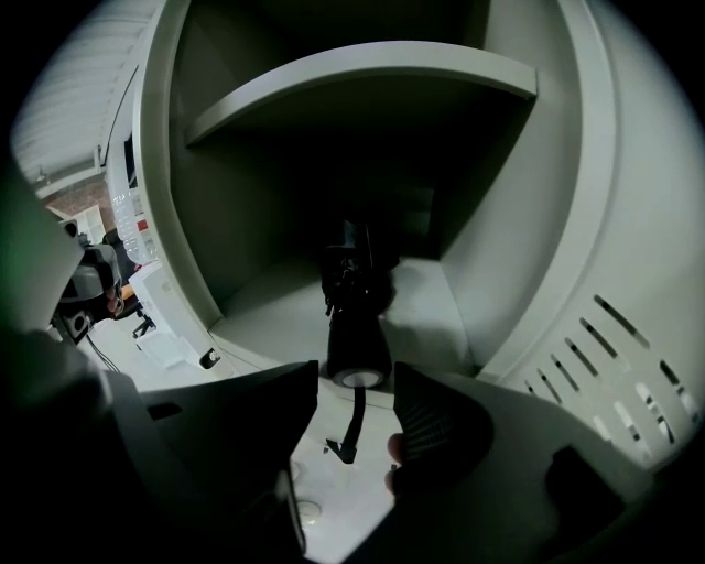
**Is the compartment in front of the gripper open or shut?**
it's open

**distance from camera to the black folded umbrella at (x=355, y=304) (mm)? Format: JSON**
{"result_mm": 115}

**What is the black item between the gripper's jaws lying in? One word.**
locker

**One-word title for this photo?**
Storage

